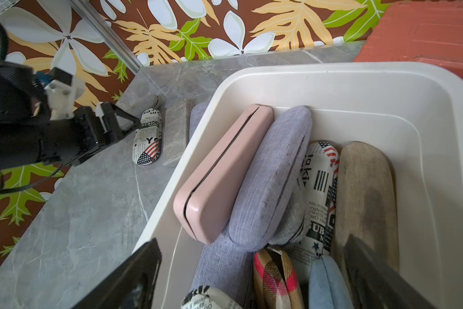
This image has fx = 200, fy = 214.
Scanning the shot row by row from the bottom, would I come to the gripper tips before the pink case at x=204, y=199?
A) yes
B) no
A)
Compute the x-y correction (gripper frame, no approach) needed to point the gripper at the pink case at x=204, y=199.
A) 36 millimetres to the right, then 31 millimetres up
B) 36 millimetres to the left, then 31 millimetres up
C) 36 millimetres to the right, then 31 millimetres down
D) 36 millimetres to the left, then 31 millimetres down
D)
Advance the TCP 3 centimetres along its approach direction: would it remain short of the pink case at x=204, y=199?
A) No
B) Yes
B)
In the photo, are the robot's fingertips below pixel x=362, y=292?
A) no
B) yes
A)
